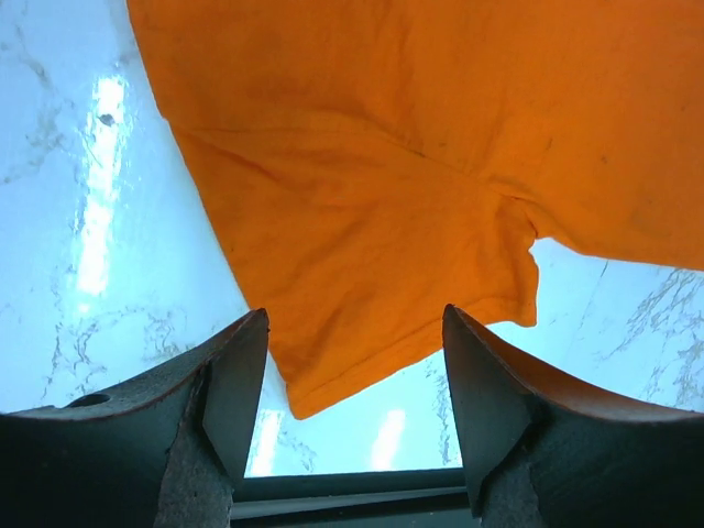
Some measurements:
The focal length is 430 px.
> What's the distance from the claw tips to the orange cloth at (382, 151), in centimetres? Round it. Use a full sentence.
The straight-line distance between the gripper tips and the orange cloth at (382, 151) is 10 centimetres.
